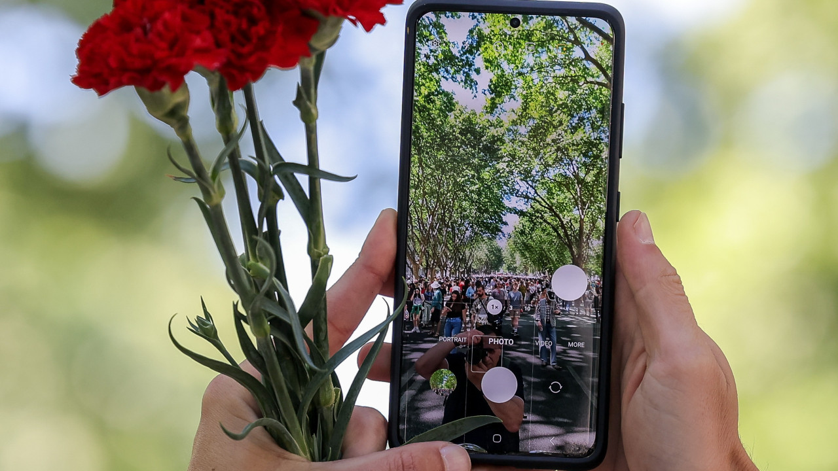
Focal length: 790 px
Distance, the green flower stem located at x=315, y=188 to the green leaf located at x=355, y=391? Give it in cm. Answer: 7.5 cm
